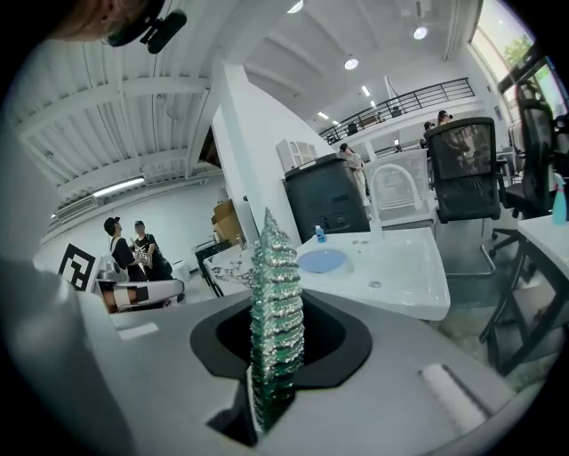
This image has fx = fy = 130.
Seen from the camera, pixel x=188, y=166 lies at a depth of 267 cm.
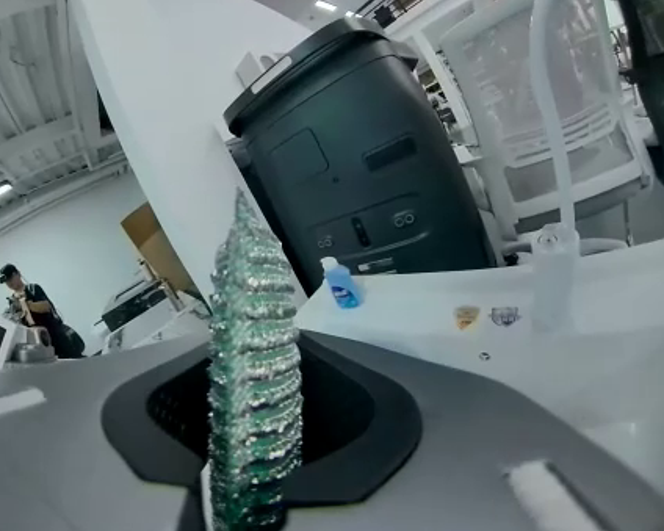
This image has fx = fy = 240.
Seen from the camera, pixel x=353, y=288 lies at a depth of 47 cm.
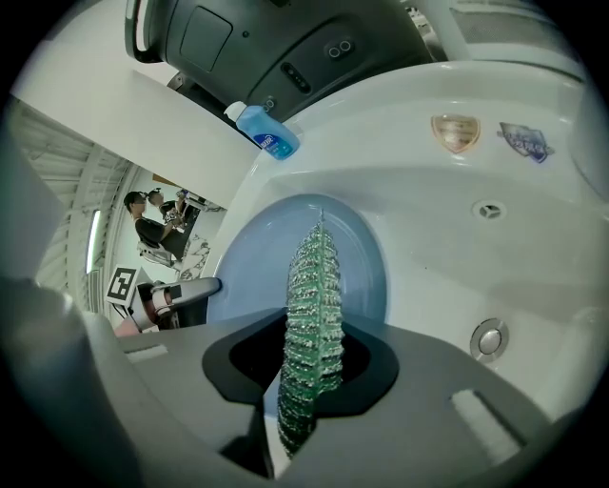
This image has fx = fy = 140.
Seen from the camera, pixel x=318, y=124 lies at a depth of 17 cm.
